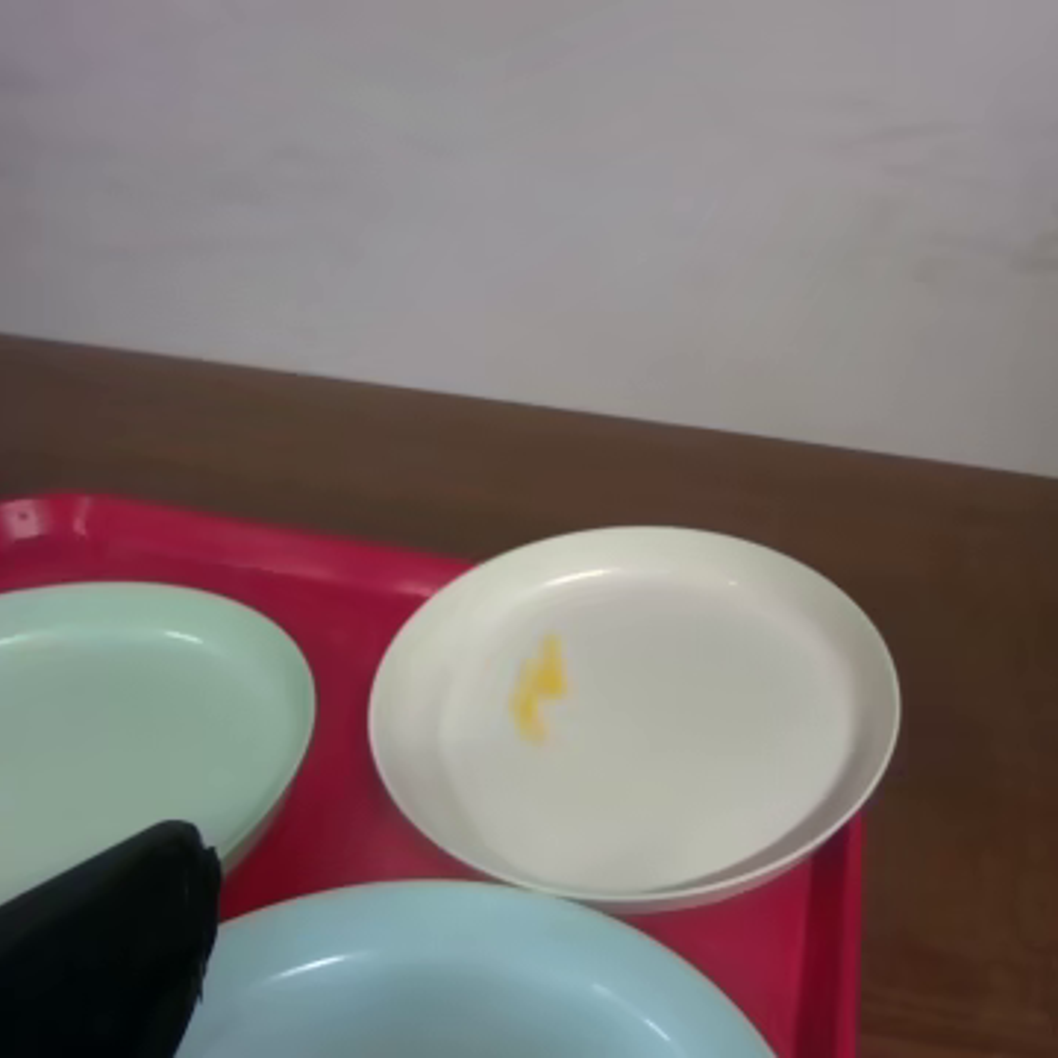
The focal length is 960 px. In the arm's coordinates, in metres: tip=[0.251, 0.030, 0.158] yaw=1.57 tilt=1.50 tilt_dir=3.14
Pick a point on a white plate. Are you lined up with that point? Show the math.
White plate: at (633, 709)
Spot straight below the gripper: below the picture
Gap right in the picture ~ -0.002 m
Gap up in the picture ~ 0.213 m
Picture right, in the arm's axes = (cos(yaw), sin(yaw)) = (cos(1.57), sin(1.57)) = (0.001, 1.000)
Picture up, in the arm's axes = (-sin(yaw), cos(yaw)) = (-1.000, 0.001)
Move = gap right * picture right + gap up * picture up = -0.002 * (0.001, 1.000) + 0.213 * (-1.000, 0.001) = (-0.213, -0.002) m
Target = tip + move = (0.251, 0.030) + (-0.213, -0.002) = (0.038, 0.028) m
Length of the move = sqrt((-0.213)**2 + (-0.002)**2) = 0.213 m
Lined up (within 0.02 m)? 0.213 >= 0.02, so no
